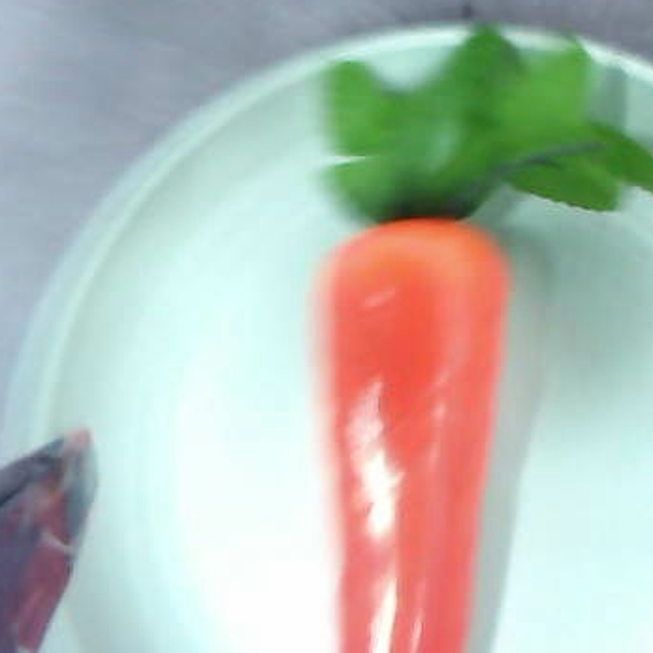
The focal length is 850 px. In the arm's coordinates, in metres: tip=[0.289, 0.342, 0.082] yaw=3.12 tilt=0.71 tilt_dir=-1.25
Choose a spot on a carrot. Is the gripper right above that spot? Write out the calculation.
Carrot: at (414, 403)
Going straight down, the gripper lands at: (474, 482)
Offset right in the image ≈ -0.005 m
Offset up in the image ≈ 0.014 m
Image right, in the arm's axes = (cos(yaw), sin(yaw)) = (cos(3.12), sin(3.12)) = (-1.000, 0.022)
Image up, in the arm's axes = (-sin(yaw), cos(yaw)) = (-0.022, -1.000)
Move = offset right × image right + offset up × image up = -0.005 × (-1.000, 0.022) + 0.014 × (-0.022, -1.000) = (0.005, -0.014) m
Goal = tip + move = (0.289, 0.342) + (0.005, -0.014) = (0.294, 0.328) m
Length of the move = √(0.005² + (-0.014)²) = 0.015 m
Lined up (within 0.02 m)? 0.015 < 0.02, so yes
